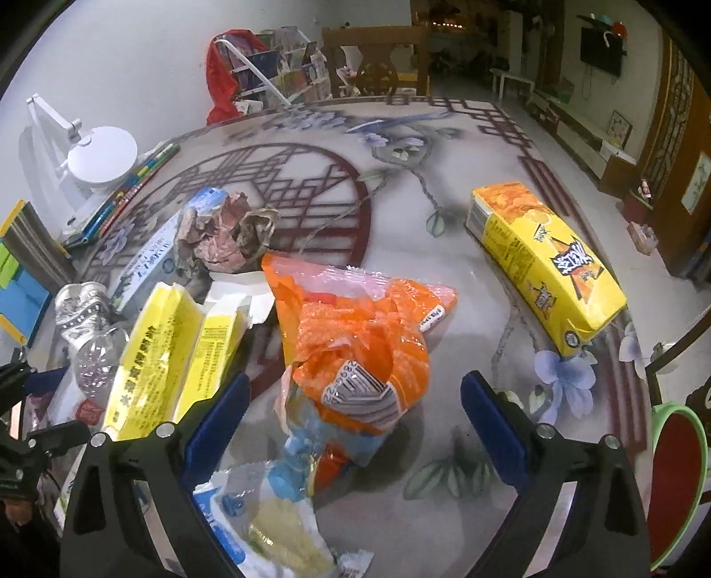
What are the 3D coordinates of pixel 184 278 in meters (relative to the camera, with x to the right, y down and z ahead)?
(-0.147, -0.018, 0.201)

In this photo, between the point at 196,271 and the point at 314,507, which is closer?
the point at 314,507

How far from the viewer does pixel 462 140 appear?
0.998 ft

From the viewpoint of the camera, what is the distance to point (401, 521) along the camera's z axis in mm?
101

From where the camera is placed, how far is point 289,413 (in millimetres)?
102

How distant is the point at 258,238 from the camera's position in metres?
0.180

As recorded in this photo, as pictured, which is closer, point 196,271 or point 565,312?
point 565,312

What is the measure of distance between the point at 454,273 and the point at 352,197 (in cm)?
12.2

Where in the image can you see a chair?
(378, 62)

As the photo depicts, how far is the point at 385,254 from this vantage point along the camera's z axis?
7.79 inches

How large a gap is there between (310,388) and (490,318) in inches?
4.87

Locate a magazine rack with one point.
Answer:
[276,58]

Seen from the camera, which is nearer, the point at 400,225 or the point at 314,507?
the point at 314,507

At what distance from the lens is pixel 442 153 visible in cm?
28.2

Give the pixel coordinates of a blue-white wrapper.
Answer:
(266, 502)

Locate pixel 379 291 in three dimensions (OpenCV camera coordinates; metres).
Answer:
(0.012, -0.004, 0.140)

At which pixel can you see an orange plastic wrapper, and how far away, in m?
(355, 320), 0.111 m

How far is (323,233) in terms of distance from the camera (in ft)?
0.714

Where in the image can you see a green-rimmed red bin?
(675,484)

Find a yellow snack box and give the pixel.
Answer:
(541, 262)

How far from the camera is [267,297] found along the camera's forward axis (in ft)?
0.547

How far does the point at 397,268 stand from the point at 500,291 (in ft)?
0.244

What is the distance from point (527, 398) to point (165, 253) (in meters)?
0.272
